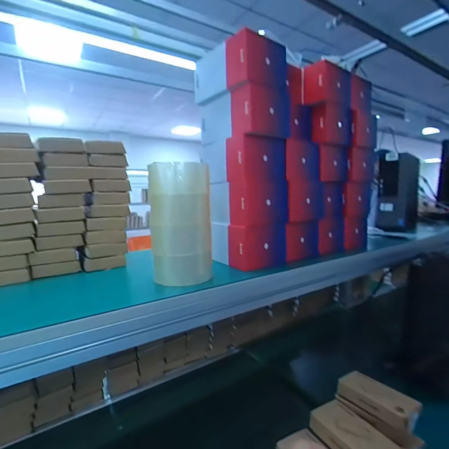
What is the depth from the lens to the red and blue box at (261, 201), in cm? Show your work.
Edges: (229, 203), (287, 203)
Physical span parallel to the image plane ≈ 12.1 cm
Apparent span = 287 - 229 = 58 px
Focal length ≈ 280 px
Depth = focal length · physical span / apparent span = 280 · 12.1 / 58 = 58.4 cm
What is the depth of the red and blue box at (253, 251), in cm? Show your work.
Edges: (228, 248), (285, 248)
Physical span parallel to the image plane ≈ 12.0 cm
Apparent span = 285 - 228 = 57 px
Depth = focal length · physical span / apparent span = 280 · 12.0 / 57 = 58.9 cm
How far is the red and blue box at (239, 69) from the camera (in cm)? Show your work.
Edges: (194, 73), (286, 52)
Physical span parallel to the image plane ≈ 20.4 cm
Apparent span = √((286 - 194)² + (73 - 52)²) = 94 px
Depth = focal length · physical span / apparent span = 280 · 20.4 / 94 = 60.8 cm
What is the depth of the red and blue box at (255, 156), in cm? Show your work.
Edges: (225, 158), (285, 158)
Physical span parallel to the image plane ≈ 12.2 cm
Apparent span = 285 - 225 = 60 px
Depth = focal length · physical span / apparent span = 280 · 12.2 / 60 = 56.9 cm
